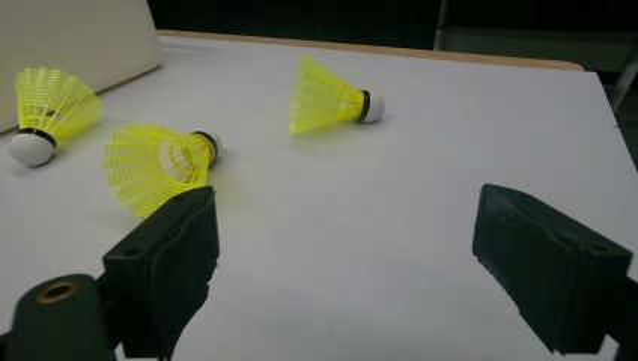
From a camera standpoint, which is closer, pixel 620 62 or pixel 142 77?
pixel 142 77

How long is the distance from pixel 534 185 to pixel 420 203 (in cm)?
8.0

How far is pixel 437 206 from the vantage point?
204 mm

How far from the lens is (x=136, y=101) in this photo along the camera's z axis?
363mm

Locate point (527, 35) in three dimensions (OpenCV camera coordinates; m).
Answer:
(0.879, -0.610, 1.365)

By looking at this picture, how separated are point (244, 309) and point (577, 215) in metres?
0.195

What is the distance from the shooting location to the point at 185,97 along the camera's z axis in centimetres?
36.2

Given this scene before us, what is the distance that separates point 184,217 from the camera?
0.076 meters

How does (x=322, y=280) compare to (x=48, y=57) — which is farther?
(x=48, y=57)

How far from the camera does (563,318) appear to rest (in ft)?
0.223

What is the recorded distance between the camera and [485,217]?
9.3cm

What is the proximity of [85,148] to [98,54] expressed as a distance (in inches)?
5.69

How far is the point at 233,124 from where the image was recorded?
0.306 m

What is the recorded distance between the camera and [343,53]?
0.457 m

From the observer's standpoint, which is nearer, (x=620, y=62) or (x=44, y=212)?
(x=44, y=212)

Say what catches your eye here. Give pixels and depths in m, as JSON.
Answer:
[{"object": "box", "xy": [74, 45], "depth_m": 0.342}]

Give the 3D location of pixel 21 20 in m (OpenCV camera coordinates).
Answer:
(-0.272, -0.147, 0.299)
